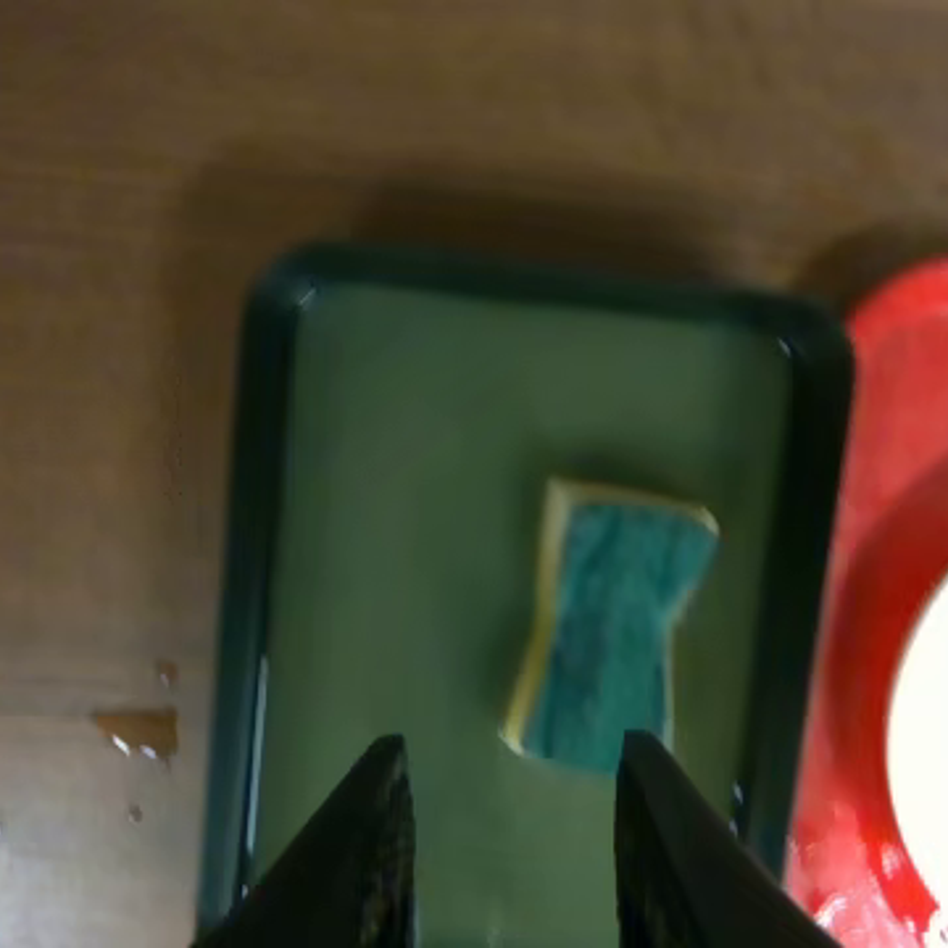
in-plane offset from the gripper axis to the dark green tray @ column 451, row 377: left: 24 mm, down: 27 mm
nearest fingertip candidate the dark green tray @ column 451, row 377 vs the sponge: the sponge
